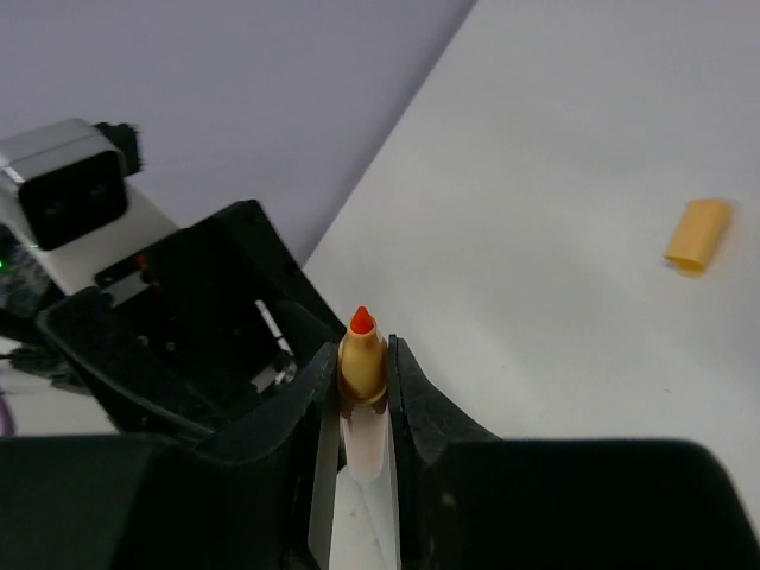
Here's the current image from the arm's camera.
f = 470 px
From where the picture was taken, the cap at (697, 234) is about 10.8 inches away.
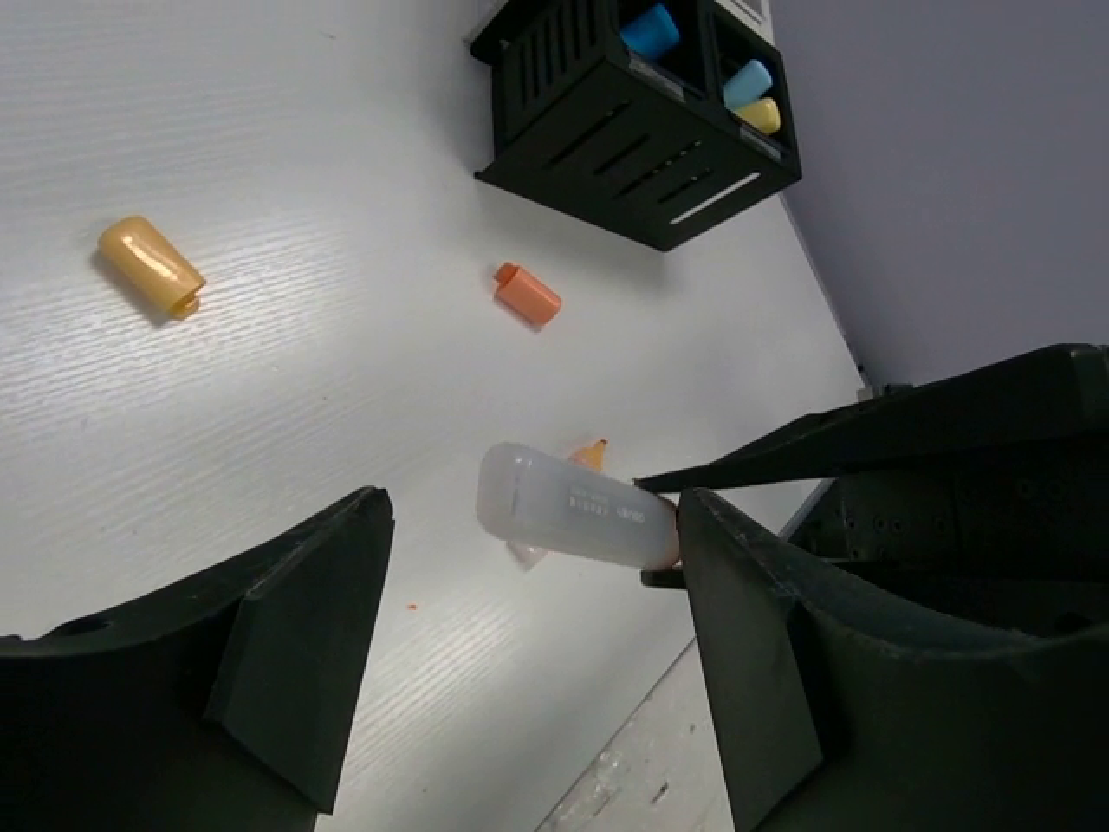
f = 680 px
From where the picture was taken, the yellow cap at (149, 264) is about 11.3 inches away.
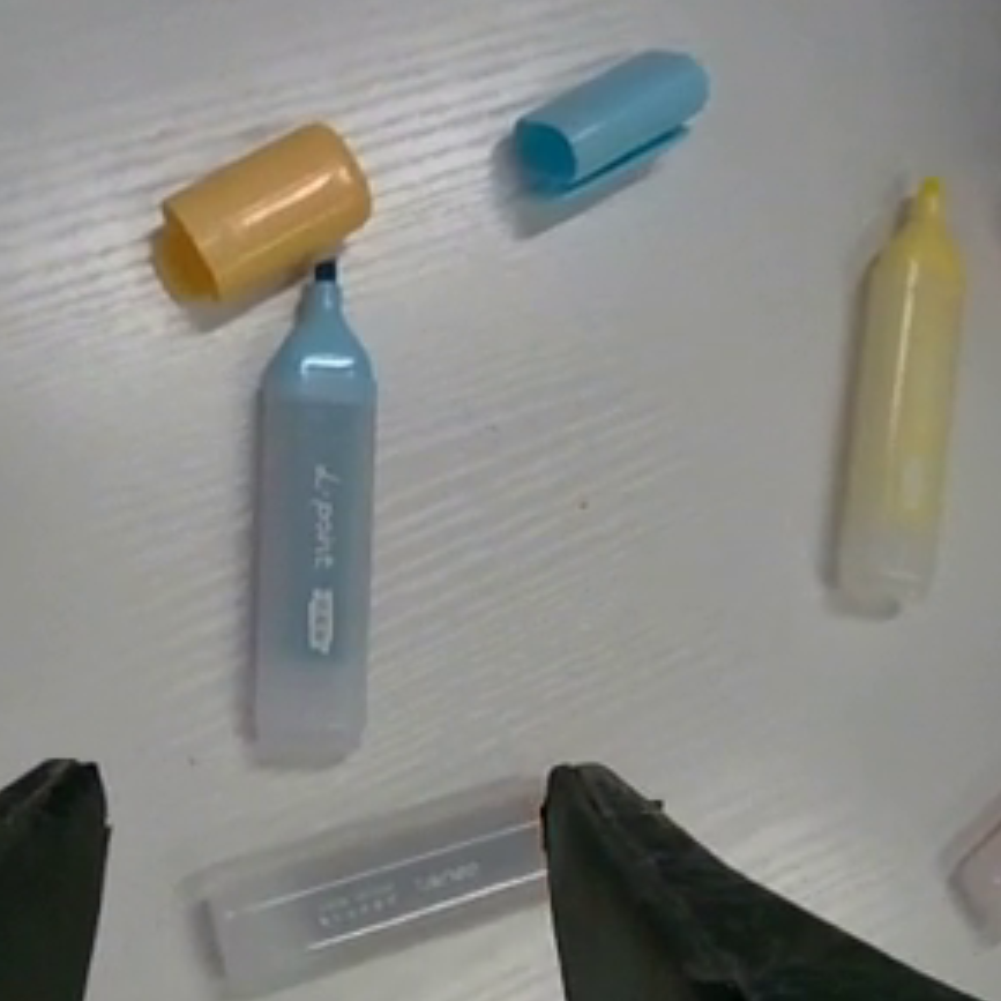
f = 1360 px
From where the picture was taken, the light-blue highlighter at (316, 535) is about 11.1 inches away.
